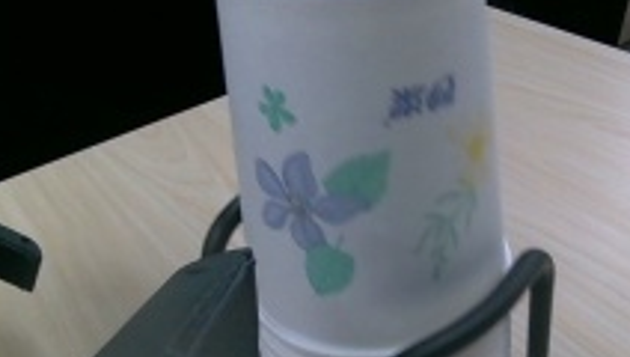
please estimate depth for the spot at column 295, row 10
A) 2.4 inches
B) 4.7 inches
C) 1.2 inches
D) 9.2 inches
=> B
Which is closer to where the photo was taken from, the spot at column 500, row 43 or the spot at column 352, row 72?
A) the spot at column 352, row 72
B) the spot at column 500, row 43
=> A
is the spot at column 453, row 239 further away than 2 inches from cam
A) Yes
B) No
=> A
